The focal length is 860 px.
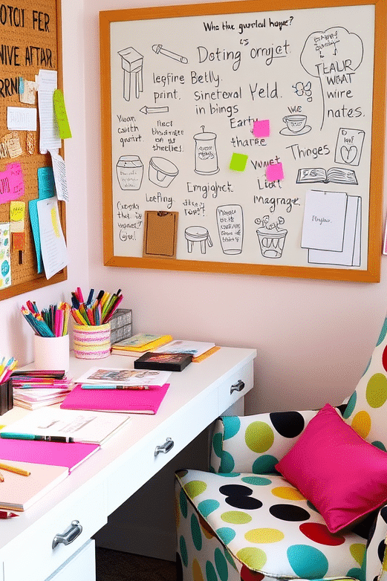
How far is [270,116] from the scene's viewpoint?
2.67 metres

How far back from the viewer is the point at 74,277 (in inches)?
116

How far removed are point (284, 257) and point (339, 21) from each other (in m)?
0.74

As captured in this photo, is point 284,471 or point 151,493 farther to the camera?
point 151,493

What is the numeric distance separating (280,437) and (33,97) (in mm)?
1255

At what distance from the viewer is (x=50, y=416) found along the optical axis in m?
2.09

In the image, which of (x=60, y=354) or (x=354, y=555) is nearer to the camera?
(x=354, y=555)

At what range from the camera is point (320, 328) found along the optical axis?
275 centimetres

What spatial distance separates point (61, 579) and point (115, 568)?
1214 mm

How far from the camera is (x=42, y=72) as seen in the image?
2612mm

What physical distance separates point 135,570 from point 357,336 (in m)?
1.08

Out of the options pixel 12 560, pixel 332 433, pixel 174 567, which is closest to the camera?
pixel 12 560

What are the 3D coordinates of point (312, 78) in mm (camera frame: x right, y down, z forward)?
(361, -645, 2611)

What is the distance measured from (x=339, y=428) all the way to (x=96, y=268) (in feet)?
3.48

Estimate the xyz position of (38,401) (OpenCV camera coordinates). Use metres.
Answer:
(-0.40, 0.28, 2.19)

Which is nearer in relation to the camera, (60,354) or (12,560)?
(12,560)

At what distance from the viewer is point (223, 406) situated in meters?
2.55

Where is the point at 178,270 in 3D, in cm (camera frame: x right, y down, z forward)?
(-5, -7, 288)

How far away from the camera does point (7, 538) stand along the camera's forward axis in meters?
1.48

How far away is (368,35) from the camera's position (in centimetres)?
253

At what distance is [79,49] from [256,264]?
0.94 meters

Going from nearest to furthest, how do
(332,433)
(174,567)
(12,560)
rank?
(12,560) < (332,433) < (174,567)

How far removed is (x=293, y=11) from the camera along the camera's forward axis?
8.51ft
